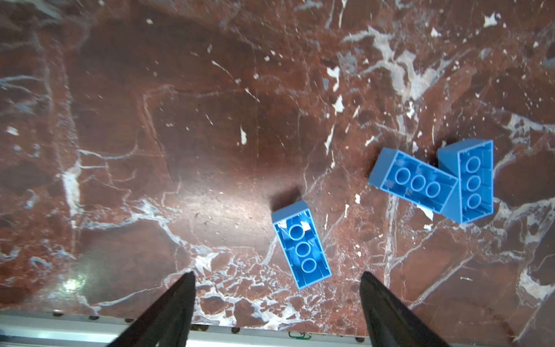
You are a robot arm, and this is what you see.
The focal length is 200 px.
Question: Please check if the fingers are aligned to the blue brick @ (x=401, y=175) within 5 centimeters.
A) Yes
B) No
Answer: B) No

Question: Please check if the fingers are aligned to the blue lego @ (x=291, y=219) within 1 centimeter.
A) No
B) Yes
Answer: A) No

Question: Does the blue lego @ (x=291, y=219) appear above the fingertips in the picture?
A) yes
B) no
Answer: A) yes

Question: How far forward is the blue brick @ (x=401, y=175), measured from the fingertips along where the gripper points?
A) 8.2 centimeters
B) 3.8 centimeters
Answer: A) 8.2 centimeters

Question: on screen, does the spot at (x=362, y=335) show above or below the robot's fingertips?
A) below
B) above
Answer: A) below

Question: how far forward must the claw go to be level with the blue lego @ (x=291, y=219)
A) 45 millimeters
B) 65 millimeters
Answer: B) 65 millimeters

